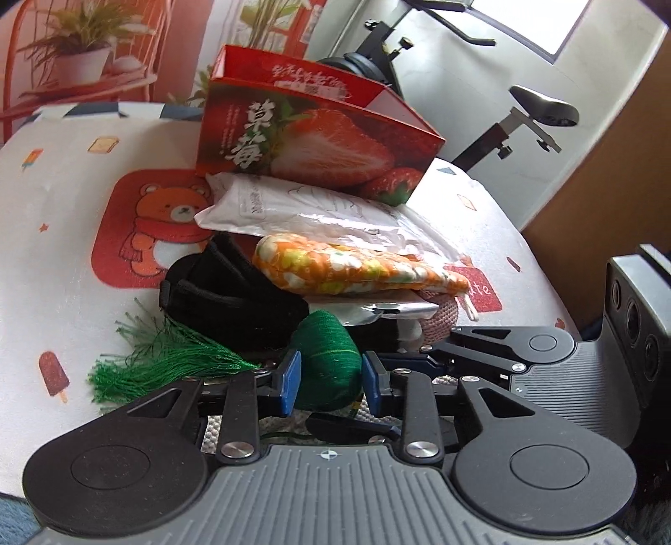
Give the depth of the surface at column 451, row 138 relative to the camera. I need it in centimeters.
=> 116 cm
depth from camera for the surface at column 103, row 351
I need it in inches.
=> 7 in
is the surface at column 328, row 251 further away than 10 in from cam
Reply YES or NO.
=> NO
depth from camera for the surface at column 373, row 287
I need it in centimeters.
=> 21 cm
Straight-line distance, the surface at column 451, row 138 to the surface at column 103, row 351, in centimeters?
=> 137 cm
